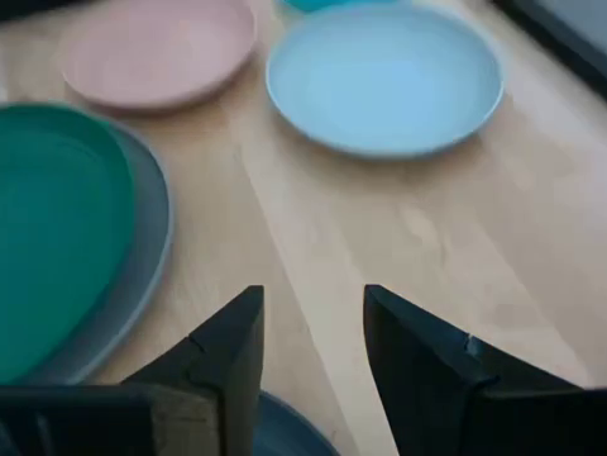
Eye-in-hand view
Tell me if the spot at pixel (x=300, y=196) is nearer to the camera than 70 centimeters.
yes
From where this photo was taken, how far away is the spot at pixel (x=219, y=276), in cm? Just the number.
27.9
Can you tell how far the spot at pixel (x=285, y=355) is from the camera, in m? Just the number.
0.251
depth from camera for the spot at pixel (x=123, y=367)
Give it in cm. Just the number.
24.5
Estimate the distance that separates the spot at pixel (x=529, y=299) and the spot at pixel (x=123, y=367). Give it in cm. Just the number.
25.9
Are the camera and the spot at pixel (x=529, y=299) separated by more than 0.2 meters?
yes
